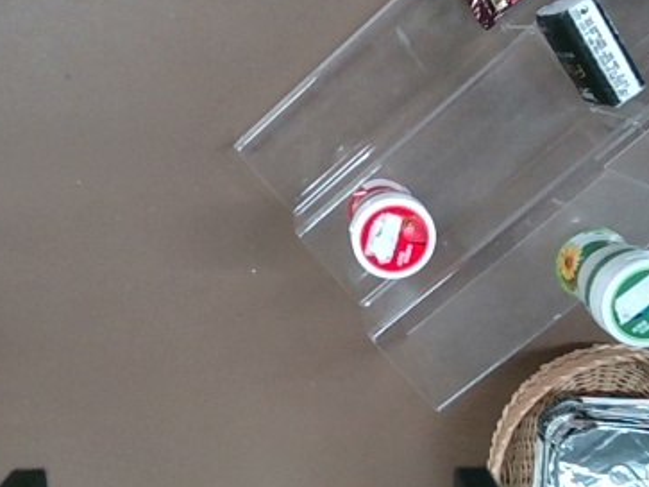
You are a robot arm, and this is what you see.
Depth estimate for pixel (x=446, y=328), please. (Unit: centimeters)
59.1 centimeters

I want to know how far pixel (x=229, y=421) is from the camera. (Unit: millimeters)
668 millimeters

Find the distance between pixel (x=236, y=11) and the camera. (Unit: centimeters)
56.8 centimeters

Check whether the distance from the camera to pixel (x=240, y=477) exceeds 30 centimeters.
Yes

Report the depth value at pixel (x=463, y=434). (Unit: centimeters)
67.5 centimeters

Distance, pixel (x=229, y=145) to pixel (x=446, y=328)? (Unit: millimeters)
237 millimeters

